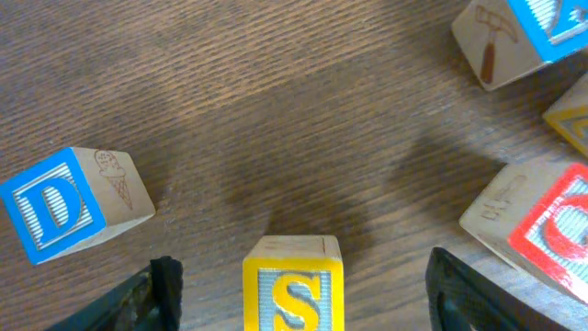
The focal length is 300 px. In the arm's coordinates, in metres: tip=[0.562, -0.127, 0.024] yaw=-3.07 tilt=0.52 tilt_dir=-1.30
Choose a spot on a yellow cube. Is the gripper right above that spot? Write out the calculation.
Yellow cube: pixel (292, 263)
Where the gripper would land: (291, 271)
Error right in the image: about 0.001 m
Error up in the image: about 0.004 m
Image right, in the arm's axes = (cos(yaw), sin(yaw)) = (cos(-3.07), sin(-3.07)) = (-0.997, -0.072)
Image up, in the arm's axes = (-sin(yaw), cos(yaw)) = (0.072, -0.997)
Move = error right * image right + error up * image up = 0.001 * (-0.997, -0.072) + 0.004 * (0.072, -0.997) = (-0.001, -0.004) m
Target = tip + move = (0.562, -0.127) + (-0.001, -0.004) = (0.561, -0.131) m
Length of the move = sqrt((-0.001)^2 + (-0.004)^2) = 0.004 m
Lined up (within 0.02 m)? 0.004 < 0.02, so yes
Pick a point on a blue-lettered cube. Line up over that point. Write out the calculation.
Blue-lettered cube: pixel (517, 35)
Where the gripper would land: (291, 271)
Error right in the image: about 0.068 m
Error up in the image: about 0.073 m
Image right, in the arm's axes = (cos(yaw), sin(yaw)) = (cos(-3.07), sin(-3.07)) = (-0.997, -0.072)
Image up, in the arm's axes = (-sin(yaw), cos(yaw)) = (0.072, -0.997)
Move = error right * image right + error up * image up = 0.068 * (-0.997, -0.072) + 0.073 * (0.072, -0.997) = (-0.063, -0.078) m
Target = tip + move = (0.562, -0.127) + (-0.063, -0.078) = (0.499, -0.205) m
Length of the move = sqrt((-0.063)^2 + (-0.078)^2) = 0.100 m
Lined up before the move (within 0.02 m)? 0.100 >= 0.02, so no
